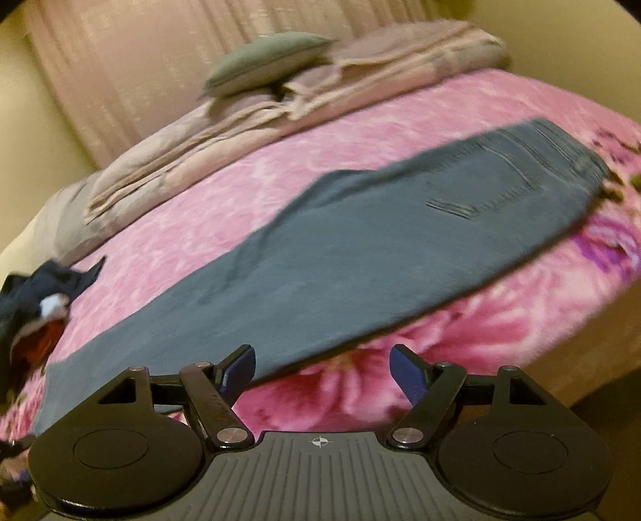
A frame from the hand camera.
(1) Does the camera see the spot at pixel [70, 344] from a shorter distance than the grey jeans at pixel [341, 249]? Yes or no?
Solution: No.
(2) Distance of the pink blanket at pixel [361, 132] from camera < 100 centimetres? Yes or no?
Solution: Yes.
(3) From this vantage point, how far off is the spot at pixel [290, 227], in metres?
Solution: 0.366 metres.
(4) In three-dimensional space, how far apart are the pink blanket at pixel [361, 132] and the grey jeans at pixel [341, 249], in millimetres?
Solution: 403 millimetres.
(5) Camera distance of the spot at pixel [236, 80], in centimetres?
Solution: 66.9 centimetres.
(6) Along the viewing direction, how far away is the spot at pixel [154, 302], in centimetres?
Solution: 38.1 centimetres.
